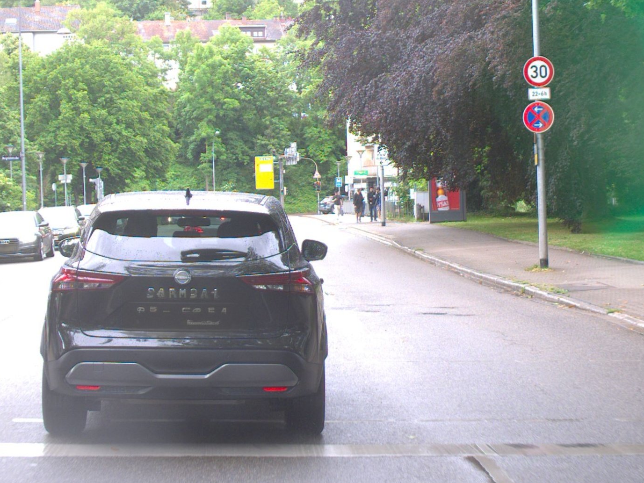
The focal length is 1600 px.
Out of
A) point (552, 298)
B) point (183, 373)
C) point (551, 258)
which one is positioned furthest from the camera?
point (551, 258)

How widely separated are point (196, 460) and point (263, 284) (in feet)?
3.69

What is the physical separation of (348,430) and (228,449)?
4.32 feet

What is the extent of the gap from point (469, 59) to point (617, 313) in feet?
72.1

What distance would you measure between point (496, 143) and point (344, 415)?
46.7m

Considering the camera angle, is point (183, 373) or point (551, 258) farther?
point (551, 258)

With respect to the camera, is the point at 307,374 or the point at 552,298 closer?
the point at 307,374

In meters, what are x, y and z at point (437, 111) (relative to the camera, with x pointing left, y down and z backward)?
(-3.35, -3.72, -46.46)

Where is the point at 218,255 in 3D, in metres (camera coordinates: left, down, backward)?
(0.62, 0.09, -9.52)

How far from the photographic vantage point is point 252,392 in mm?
9456

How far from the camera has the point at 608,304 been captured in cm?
2243

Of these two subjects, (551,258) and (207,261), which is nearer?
(207,261)

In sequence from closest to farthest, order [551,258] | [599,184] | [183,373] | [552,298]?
[183,373] → [552,298] → [551,258] → [599,184]

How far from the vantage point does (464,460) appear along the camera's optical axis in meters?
9.62

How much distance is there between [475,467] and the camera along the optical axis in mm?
9315

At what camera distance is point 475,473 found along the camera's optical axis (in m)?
9.14

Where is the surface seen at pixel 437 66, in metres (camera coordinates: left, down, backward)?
(-3.33, -5.00, -46.14)

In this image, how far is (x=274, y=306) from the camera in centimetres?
951

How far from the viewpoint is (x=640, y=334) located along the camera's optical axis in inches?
720

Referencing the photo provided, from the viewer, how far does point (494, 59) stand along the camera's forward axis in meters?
43.2

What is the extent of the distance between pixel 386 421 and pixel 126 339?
2.64 metres

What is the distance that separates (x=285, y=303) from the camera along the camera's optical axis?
31.2ft

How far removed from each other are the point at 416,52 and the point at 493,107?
153 inches
